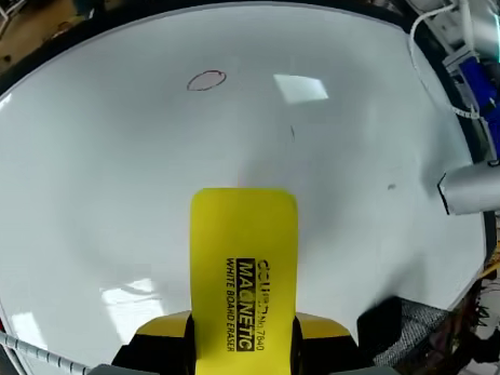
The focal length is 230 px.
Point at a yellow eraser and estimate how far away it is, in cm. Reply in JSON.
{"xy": [243, 228], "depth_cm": 9.9}
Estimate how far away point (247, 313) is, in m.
0.091
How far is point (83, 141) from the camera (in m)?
0.193
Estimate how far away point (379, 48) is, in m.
0.262
